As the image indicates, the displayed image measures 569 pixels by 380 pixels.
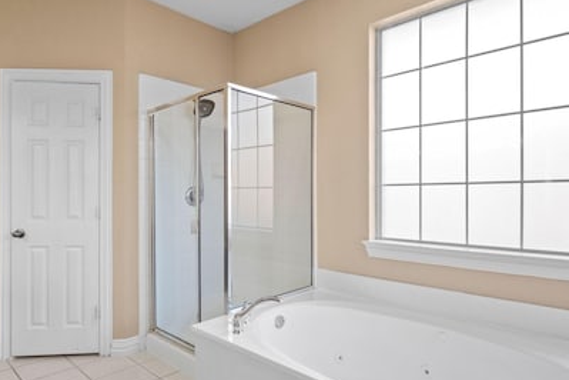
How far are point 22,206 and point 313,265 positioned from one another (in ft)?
6.67

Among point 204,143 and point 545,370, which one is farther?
point 204,143

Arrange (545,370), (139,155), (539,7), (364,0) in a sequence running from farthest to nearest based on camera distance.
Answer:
(139,155)
(364,0)
(539,7)
(545,370)

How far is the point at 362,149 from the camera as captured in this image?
8.13 ft

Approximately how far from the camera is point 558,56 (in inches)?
70.9

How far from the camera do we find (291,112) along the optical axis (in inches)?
107

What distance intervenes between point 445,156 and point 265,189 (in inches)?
45.8

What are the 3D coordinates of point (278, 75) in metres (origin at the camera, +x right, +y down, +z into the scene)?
(-0.03, -0.89, 3.04)

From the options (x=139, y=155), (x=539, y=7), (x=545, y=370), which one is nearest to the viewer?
(x=545, y=370)

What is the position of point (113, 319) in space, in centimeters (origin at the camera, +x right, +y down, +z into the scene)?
(-119, 91, 282)

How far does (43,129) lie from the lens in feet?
9.18

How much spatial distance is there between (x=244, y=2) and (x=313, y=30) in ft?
1.92

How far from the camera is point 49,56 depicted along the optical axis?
2809 mm

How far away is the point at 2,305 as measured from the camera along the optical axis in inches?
108

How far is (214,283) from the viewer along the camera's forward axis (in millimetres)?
2494

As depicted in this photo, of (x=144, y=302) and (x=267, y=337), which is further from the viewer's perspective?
(x=144, y=302)

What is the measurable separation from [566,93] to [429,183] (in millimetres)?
804

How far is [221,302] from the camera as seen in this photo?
244 centimetres

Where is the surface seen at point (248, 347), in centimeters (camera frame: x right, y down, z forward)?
(-15, 70, 175)

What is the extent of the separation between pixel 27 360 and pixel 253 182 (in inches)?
76.4

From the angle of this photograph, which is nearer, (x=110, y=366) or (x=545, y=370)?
(x=545, y=370)

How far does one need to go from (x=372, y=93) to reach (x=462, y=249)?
1.09m

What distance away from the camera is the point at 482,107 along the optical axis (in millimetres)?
2055
